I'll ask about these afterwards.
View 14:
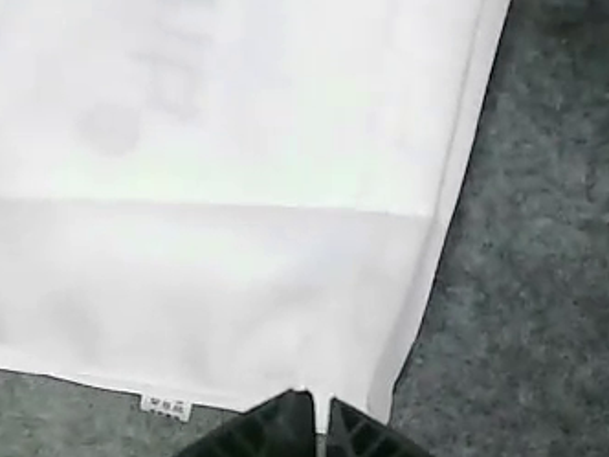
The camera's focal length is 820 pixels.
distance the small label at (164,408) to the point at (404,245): 0.083 metres
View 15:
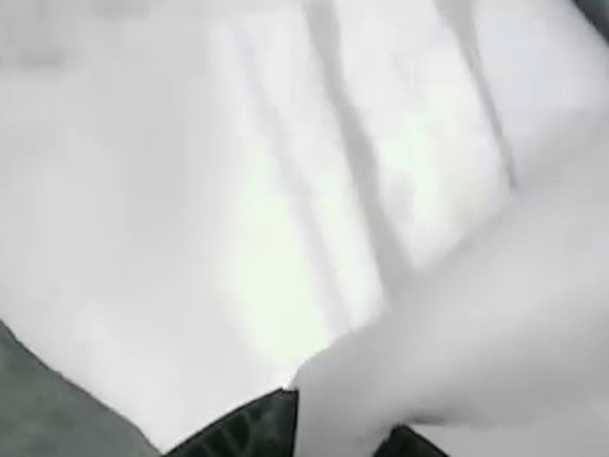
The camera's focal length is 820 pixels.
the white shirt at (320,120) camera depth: 0.161 metres
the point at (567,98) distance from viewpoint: 0.158 metres
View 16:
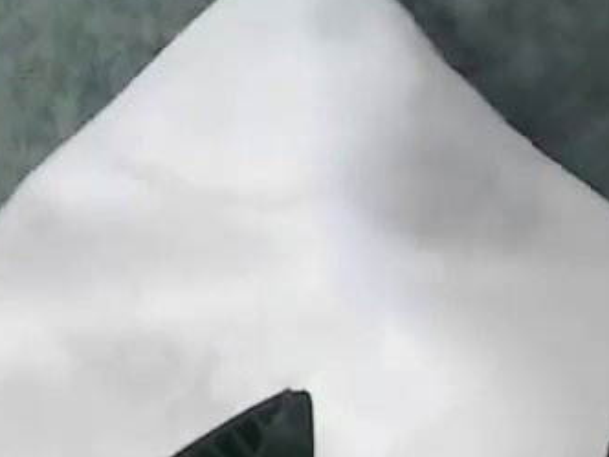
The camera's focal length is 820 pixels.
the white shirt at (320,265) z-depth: 0.181 metres
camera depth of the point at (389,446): 0.182 metres
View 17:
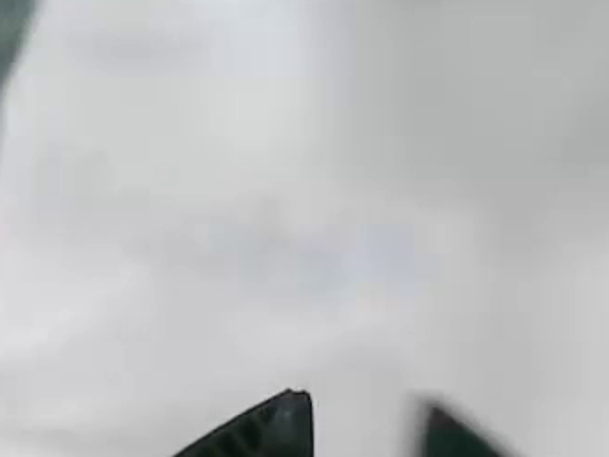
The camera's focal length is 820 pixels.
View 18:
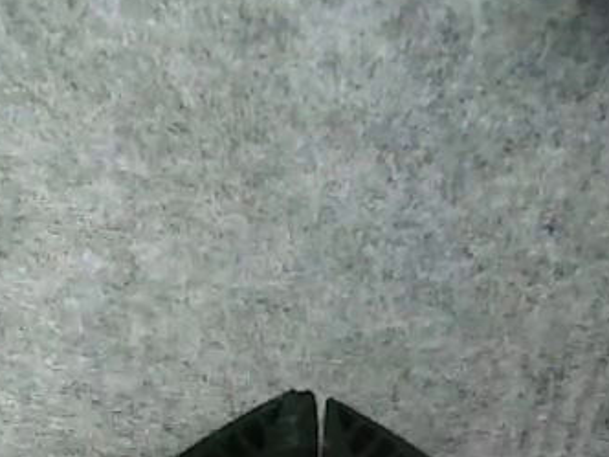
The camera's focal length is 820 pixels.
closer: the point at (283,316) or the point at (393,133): the point at (393,133)
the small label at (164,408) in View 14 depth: 0.235 metres
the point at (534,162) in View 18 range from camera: 0.179 metres
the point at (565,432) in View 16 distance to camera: 0.175 metres
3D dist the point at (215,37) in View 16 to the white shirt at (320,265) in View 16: 0.055 metres
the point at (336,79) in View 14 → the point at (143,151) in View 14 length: 0.052 metres
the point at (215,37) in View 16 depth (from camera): 0.186 metres
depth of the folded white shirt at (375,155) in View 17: 0.178 metres
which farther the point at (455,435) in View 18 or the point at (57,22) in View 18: the point at (455,435) in View 18
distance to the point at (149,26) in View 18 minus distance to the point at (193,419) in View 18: -0.055 metres
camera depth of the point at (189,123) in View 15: 0.164 metres
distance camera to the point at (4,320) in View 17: 0.186 metres
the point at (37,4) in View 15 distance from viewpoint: 0.169 metres
